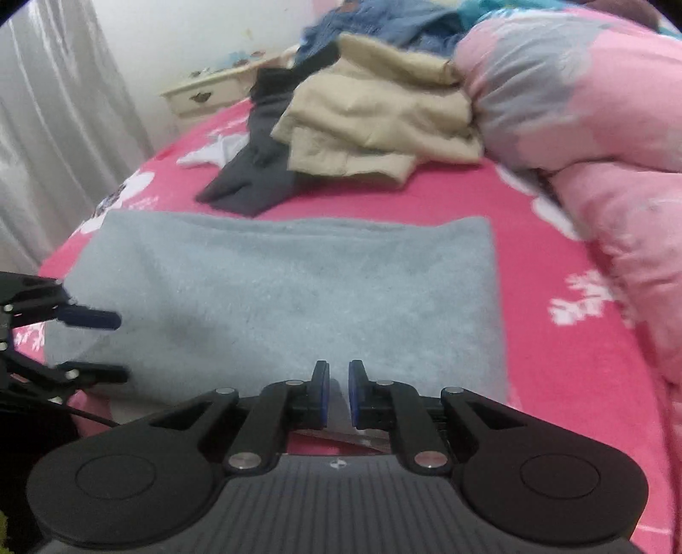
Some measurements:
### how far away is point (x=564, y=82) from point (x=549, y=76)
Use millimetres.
20 mm

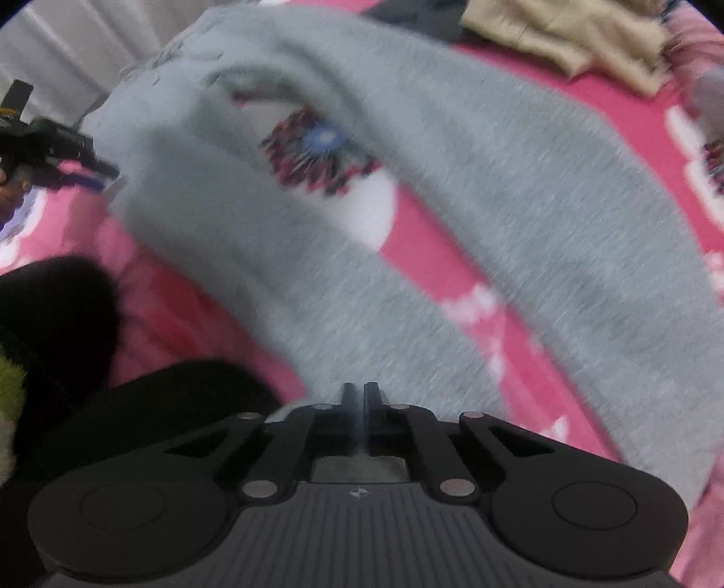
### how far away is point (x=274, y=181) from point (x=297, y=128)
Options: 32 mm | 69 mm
69 mm

